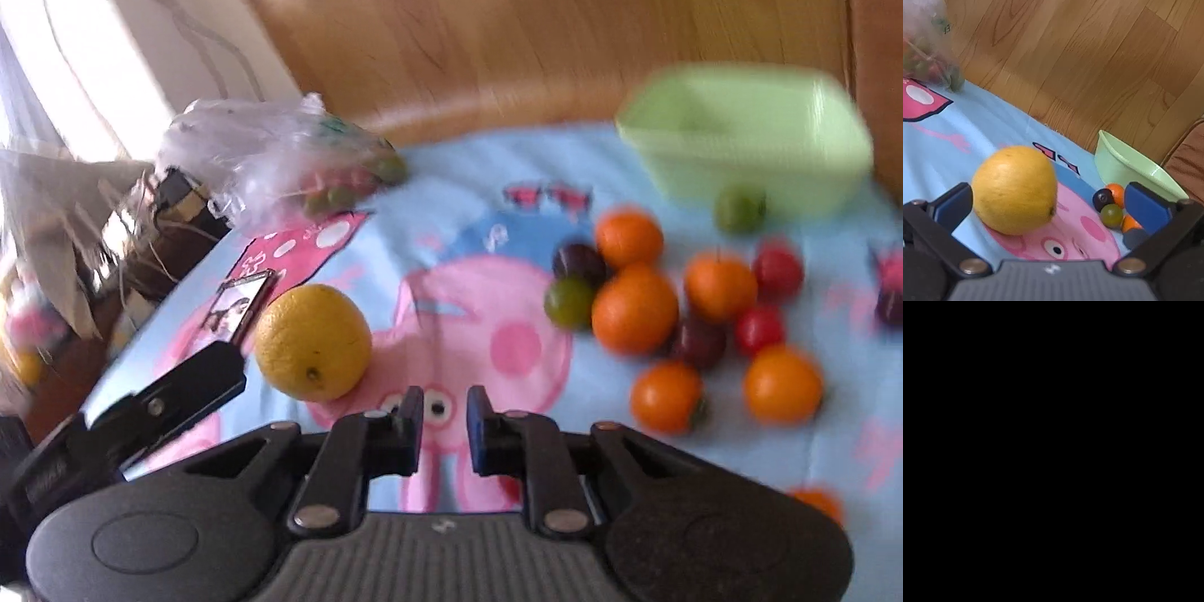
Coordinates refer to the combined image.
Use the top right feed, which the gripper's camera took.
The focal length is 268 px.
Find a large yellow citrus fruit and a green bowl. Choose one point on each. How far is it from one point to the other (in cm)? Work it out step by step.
Large yellow citrus fruit: at (1015, 189), depth ≈ 15.8 cm
Green bowl: at (1132, 168), depth ≈ 37.4 cm
Gap in the image plane ≈ 14.1 cm
Depth gap = 37.4 − 15.8 = 21.6 cm
Straight-line distance = √(gap in the image plane² + depth gap²) = √(14.1² + 21.6²) = 25.8 cm
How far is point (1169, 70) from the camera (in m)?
0.515
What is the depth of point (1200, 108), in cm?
55.0
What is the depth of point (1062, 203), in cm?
27.4
